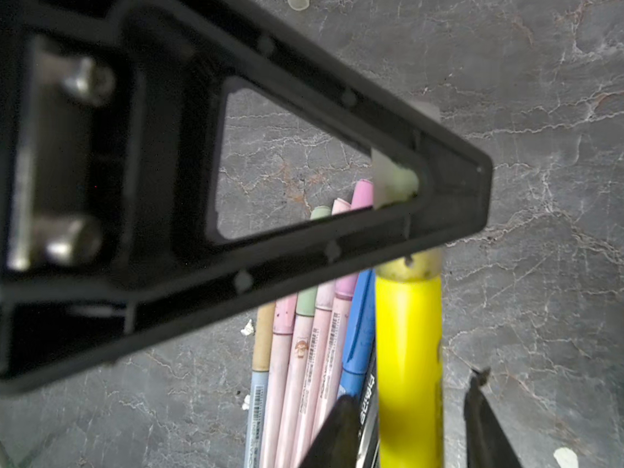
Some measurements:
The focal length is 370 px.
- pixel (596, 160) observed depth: 140 millimeters
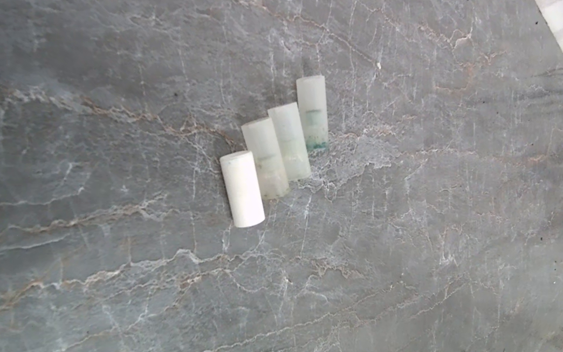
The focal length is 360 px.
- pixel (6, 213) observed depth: 116 millimeters
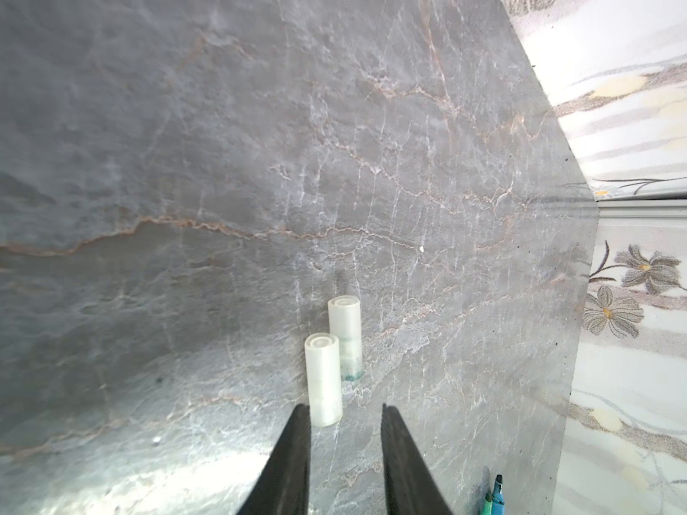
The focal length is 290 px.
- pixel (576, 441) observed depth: 617 millimeters
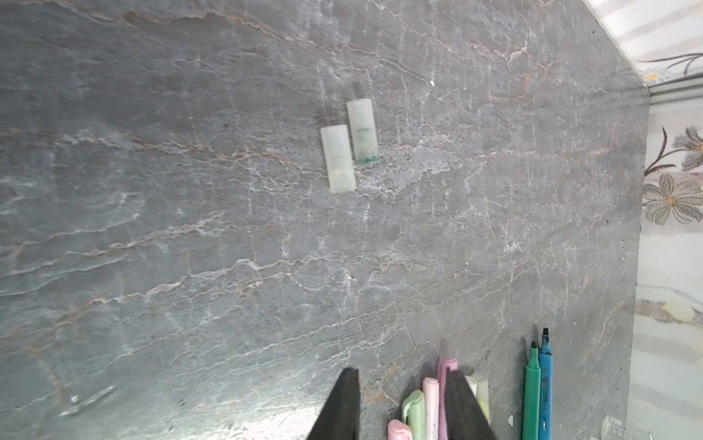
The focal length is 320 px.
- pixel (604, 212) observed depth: 435 millimeters
